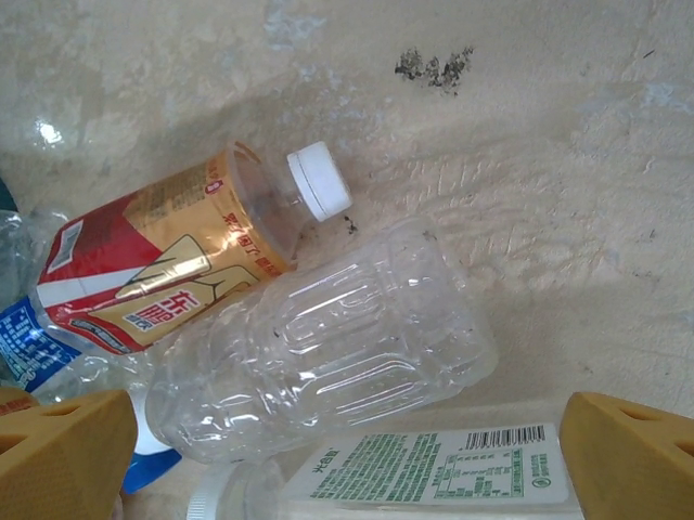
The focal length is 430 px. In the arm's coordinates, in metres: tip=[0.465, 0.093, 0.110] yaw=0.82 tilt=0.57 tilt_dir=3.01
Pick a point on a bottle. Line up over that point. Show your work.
Bottle: pixel (362, 338)
Where the gripper would land: (390, 368)
Offset right in the picture: about -0.009 m
Offset up in the picture: about 0.010 m
Picture right, in the arm's axes = (cos(yaw), sin(yaw)) = (cos(0.82), sin(0.82)) = (0.682, 0.731)
Picture up, in the arm's axes = (-sin(yaw), cos(yaw)) = (-0.731, 0.682)
Move = offset right * picture right + offset up * picture up = -0.009 * (0.682, 0.731) + 0.010 * (-0.731, 0.682) = (-0.013, 0.000) m
New position = tip + move = (0.465, 0.093) + (-0.013, 0.000) = (0.452, 0.093) m
Distance to move = sqrt((-0.013)^2 + 0.000^2) = 0.013 m
Lined up before moving (within 0.02 m)? 0.013 < 0.02, so yes
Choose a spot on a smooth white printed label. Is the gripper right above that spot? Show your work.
Smooth white printed label: pixel (500, 466)
Where the gripper would land: (390, 368)
Offset right in the picture: about 0.031 m
Offset up in the picture: about -0.036 m
Picture right, in the arm's axes = (cos(yaw), sin(yaw)) = (cos(0.82), sin(0.82)) = (0.682, 0.731)
Picture up, in the arm's axes = (-sin(yaw), cos(yaw)) = (-0.731, 0.682)
Move = offset right * picture right + offset up * picture up = 0.031 * (0.682, 0.731) + (-0.036) * (-0.731, 0.682) = (0.047, -0.002) m
New position = tip + move = (0.465, 0.093) + (0.047, -0.002) = (0.512, 0.091) m
Distance to move = sqrt(0.047^2 + (-0.002)^2) = 0.047 m
Lined up (within 0.02 m)? 0.047 >= 0.02, so no
